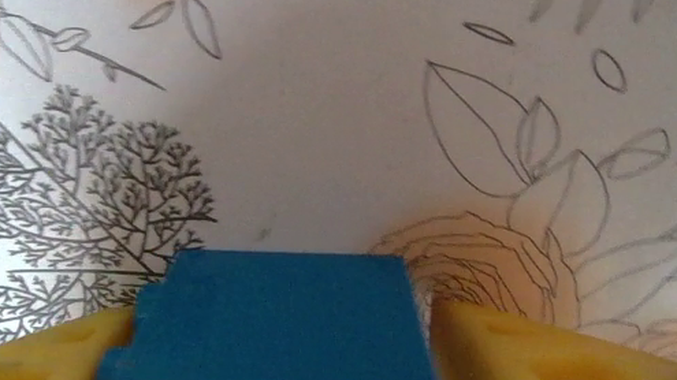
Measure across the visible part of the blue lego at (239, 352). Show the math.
True size ≈ 4.2 cm
Edge pixels: (110, 352), (428, 352)
Size in the image = 428 - 110 = 318 px
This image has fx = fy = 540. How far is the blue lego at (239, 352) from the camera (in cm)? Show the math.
Depth = focal length * true size / size in the image = 540 * 4.2 / 318 = 7.1 cm
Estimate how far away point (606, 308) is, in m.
0.090
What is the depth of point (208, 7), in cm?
8.1
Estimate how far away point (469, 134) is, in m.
0.083
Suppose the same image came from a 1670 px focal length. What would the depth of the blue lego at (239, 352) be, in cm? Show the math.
Depth = focal length * true size / size in the image = 1670 * 4.2 / 318 = 22.1 cm
